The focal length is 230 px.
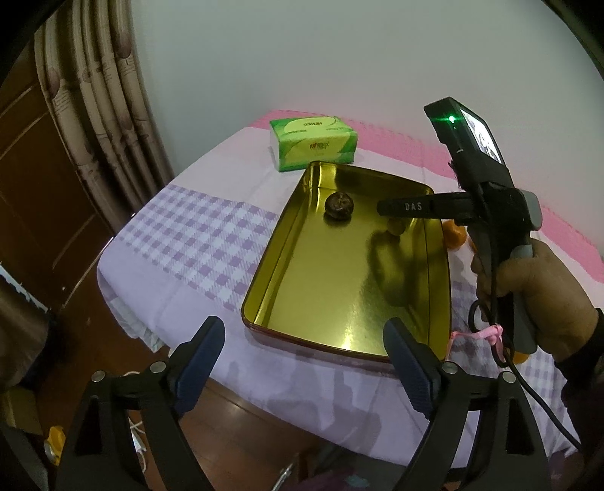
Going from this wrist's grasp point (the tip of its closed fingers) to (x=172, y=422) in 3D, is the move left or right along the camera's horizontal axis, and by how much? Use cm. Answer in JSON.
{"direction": "left", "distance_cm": 3.7}

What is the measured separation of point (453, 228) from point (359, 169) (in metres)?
0.149

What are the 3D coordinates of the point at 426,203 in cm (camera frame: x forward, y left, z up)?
(15.5, -9.3, 3.9)

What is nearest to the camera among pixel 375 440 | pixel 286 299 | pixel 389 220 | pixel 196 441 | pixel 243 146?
pixel 375 440

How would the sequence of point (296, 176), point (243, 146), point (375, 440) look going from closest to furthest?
point (375, 440) → point (296, 176) → point (243, 146)

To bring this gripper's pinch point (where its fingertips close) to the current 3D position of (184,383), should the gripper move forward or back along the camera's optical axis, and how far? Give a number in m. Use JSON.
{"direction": "back", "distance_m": 0.065}

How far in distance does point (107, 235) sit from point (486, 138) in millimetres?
1357

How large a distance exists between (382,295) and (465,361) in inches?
4.85

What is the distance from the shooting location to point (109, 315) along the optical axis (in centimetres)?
75.1

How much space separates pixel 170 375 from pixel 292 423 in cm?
14.5

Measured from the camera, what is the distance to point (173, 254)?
0.265 meters

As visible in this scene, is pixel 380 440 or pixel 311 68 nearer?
pixel 380 440

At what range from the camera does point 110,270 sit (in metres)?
0.249

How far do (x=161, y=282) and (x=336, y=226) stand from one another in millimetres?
228

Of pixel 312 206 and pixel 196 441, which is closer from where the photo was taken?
pixel 312 206

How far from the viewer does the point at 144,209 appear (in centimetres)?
31.7

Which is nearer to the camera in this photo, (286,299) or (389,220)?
(286,299)

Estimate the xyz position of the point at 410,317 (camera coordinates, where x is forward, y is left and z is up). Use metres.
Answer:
(0.218, -0.112, -0.065)

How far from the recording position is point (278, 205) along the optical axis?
0.312 metres

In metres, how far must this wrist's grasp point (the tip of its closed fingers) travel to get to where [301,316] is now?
0.094

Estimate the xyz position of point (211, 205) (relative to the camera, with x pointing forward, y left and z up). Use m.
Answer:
(0.316, 0.134, 0.073)

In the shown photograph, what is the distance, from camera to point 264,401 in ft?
0.564

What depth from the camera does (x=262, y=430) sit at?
544mm

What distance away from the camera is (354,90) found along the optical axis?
449 millimetres

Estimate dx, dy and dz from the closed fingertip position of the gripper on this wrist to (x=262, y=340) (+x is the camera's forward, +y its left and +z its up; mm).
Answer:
(75, 38, -45)

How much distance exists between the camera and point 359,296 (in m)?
0.234

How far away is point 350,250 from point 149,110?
3.549ft
